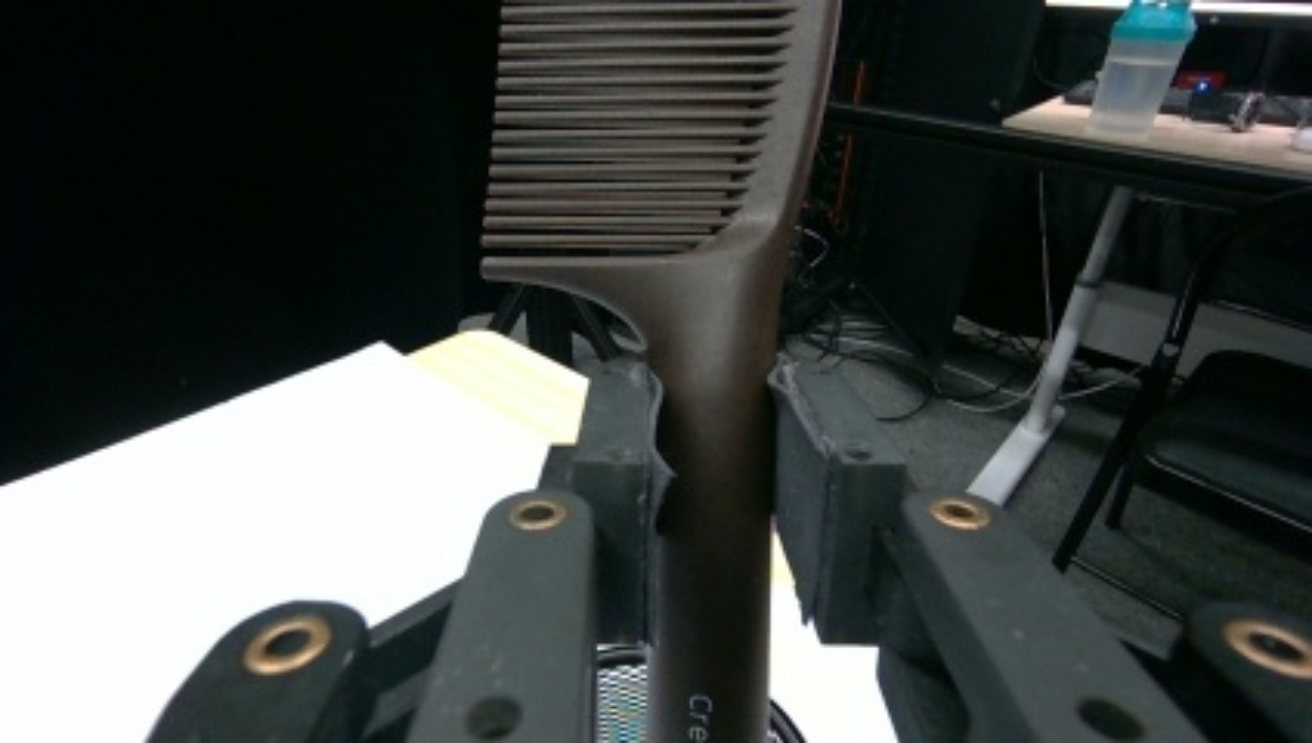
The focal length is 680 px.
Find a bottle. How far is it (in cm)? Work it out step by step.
Location: (1134, 63)
Opposite edges: (1109, 50), (1171, 79)
Size in pixels = sqrt((1171 - 1109)**2 + (79 - 50)**2) = 68 px
True size ~ 8.3 cm
Distance = focal length * true size / size in pixels = 680 * 8.3 / 68 = 83.0 cm
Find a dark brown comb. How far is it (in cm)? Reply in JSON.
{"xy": [682, 202], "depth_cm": 10.0}
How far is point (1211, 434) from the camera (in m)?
0.805
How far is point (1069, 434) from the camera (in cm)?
152.2
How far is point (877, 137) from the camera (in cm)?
93.9
